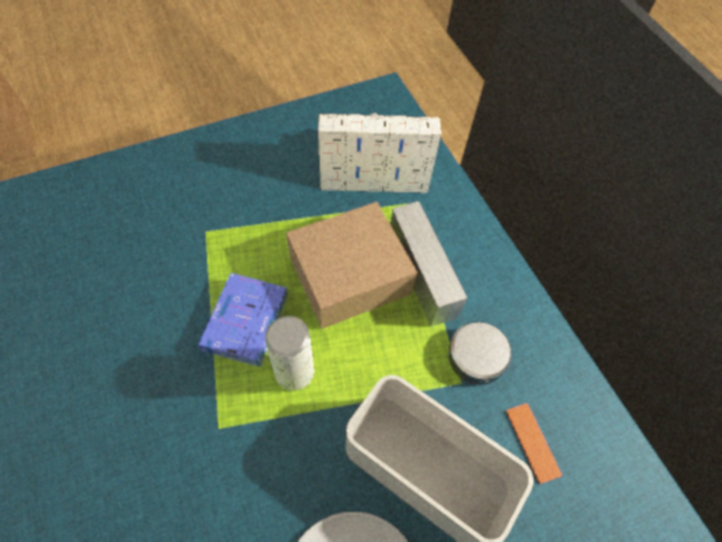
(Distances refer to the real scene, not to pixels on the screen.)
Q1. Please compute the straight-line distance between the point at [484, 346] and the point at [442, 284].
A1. roughly 10 cm

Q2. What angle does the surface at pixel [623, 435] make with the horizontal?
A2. roughly 0°

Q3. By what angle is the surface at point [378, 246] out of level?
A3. roughly 0°

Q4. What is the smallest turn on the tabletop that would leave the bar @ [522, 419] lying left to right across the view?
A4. roughly 72°

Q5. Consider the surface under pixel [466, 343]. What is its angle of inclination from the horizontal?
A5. roughly 0°

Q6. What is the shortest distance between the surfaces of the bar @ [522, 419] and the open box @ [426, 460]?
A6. roughly 4 cm

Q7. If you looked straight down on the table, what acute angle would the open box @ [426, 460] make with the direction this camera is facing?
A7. roughly 58°

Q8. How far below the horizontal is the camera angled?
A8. roughly 60°

